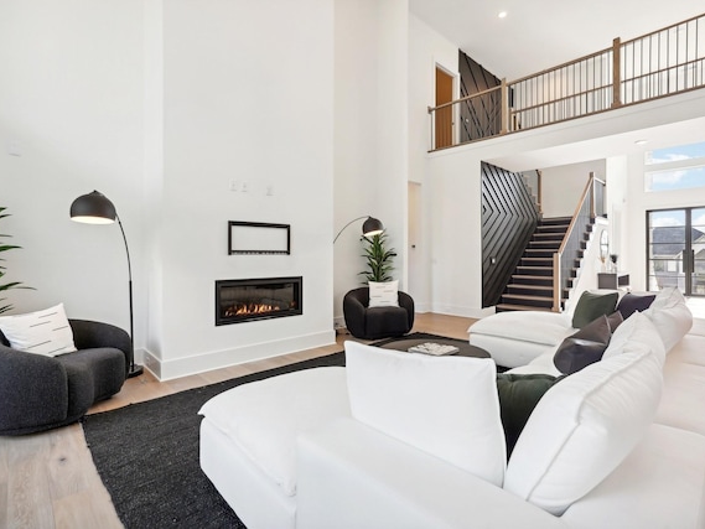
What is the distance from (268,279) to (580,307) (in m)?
3.14

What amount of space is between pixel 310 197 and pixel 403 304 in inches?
74.8

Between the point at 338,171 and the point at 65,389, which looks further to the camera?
the point at 338,171

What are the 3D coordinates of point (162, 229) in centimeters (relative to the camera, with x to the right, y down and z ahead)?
(-170, -31, 345)

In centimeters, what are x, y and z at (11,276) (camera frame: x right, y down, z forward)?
(-287, 10, 328)

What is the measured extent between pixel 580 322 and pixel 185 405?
3385mm

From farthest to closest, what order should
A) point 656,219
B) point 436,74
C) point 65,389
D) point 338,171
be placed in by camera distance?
point 656,219, point 436,74, point 338,171, point 65,389

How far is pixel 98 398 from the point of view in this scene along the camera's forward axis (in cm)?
291

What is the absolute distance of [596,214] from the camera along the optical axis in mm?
7979

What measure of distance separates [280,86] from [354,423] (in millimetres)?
4007

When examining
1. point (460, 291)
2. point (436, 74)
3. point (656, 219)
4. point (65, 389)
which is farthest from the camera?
point (656, 219)

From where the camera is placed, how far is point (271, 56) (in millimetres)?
4159

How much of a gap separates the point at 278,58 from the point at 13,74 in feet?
7.67

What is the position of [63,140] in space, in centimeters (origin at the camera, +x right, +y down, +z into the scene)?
(-261, -112, 351)

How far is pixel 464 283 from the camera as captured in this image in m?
6.79

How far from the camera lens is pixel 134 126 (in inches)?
151

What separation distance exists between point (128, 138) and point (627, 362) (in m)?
4.37

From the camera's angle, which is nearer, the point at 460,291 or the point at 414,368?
the point at 414,368

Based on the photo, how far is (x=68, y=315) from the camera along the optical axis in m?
3.56

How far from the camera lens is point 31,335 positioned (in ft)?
9.18

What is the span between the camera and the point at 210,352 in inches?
146

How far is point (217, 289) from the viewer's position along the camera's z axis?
3.76 metres

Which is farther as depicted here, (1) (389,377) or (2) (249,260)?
(2) (249,260)
